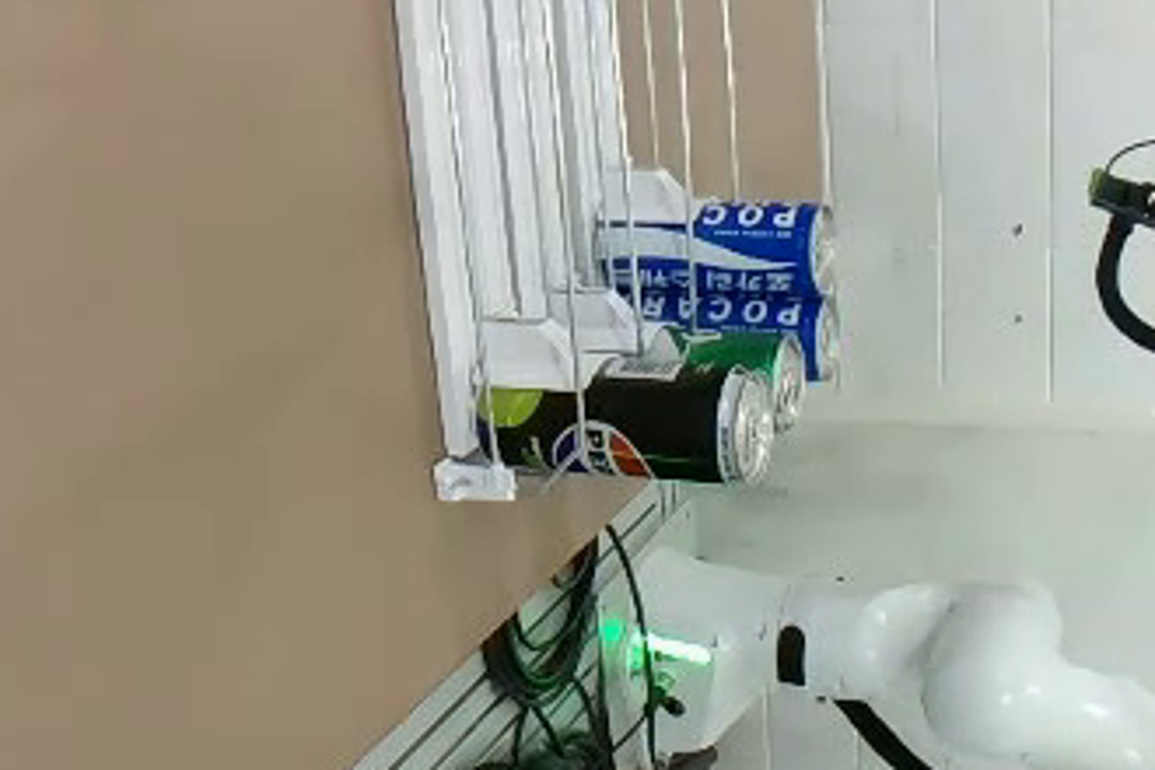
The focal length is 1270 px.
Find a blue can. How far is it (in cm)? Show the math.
Pixel: (754, 246)
Opposite edges: (603, 248), (831, 248)
Span in pixels = 831 - 603 = 228 px
True span ~ 13.1 cm
Depth = focal length * true span / span in pixels = 1270 * 13.1 / 228 = 73.0 cm
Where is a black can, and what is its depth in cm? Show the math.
Pixel: (677, 421)
Opposite edges: (488, 421), (771, 421)
Span in pixels = 771 - 488 = 283 px
True span ~ 13.3 cm
Depth = focal length * true span / span in pixels = 1270 * 13.3 / 283 = 59.7 cm
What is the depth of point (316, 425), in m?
0.510
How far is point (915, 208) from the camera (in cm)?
210.2
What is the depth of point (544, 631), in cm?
103.0
